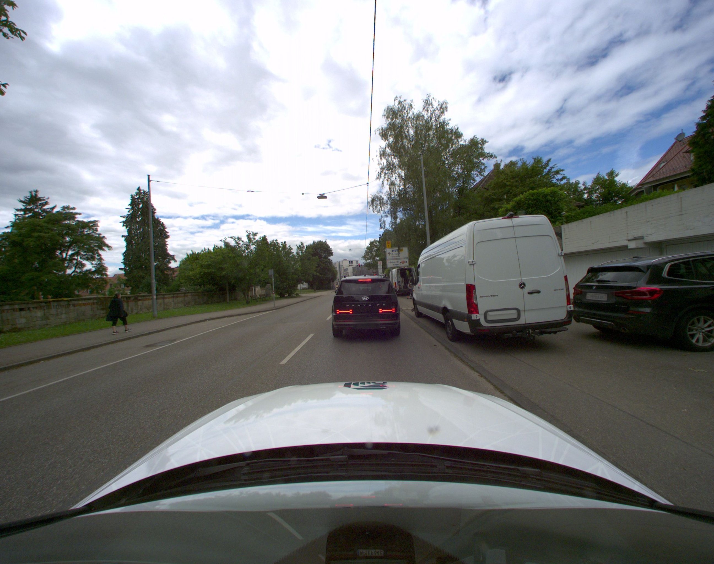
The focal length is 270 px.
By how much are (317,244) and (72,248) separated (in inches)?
1539

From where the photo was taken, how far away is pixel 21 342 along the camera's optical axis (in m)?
9.14

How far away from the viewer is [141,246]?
44.6 m

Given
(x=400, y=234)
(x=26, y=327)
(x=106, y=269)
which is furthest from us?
(x=106, y=269)

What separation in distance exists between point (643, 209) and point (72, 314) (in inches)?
991

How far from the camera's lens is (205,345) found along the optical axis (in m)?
7.50

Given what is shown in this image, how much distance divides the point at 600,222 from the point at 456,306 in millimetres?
8917

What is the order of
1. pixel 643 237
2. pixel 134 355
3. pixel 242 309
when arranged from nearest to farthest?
pixel 134 355, pixel 643 237, pixel 242 309

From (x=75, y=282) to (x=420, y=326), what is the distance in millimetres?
51362

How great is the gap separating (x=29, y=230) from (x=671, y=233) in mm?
59738

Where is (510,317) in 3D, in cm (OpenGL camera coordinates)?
(279, -69, -502)

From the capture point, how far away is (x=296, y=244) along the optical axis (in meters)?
36.5

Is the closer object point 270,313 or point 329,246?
point 270,313

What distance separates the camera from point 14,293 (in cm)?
4355

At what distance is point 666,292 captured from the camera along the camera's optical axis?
4548 mm

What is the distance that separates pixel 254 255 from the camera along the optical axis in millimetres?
23388

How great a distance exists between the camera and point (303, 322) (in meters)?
10.5

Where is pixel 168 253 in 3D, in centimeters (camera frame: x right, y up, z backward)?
(-3622, 501, -4993)

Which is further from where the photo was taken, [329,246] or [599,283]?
[329,246]

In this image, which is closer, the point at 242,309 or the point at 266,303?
the point at 242,309

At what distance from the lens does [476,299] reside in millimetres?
5097

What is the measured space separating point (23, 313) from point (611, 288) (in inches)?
824

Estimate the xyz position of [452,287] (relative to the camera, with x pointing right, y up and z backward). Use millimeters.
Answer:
(2023, -145, -5998)
